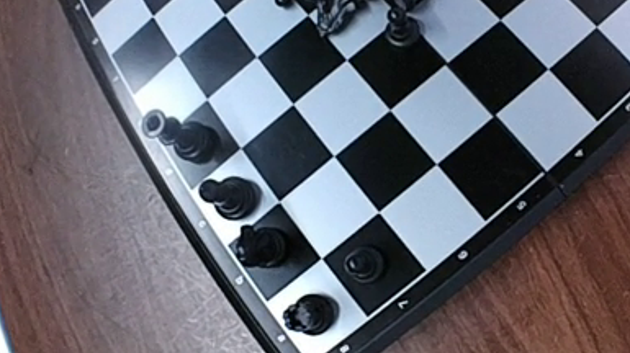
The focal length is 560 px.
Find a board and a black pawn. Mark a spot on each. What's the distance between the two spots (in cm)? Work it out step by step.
Board: pixel (429, 151), depth ≈ 23.5 cm
Black pawn: pixel (233, 198), depth ≈ 23.4 cm
Gap in the image plane ≈ 8.8 cm
Depth gap = 23.5 − 23.4 = 0.1 cm
Straight-line distance = √(gap in the image plane² + depth gap²) = √(8.8² + 0.1²) = 8.8 cm
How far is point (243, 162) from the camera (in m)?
0.246
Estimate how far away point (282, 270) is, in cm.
23.2
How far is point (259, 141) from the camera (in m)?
0.248
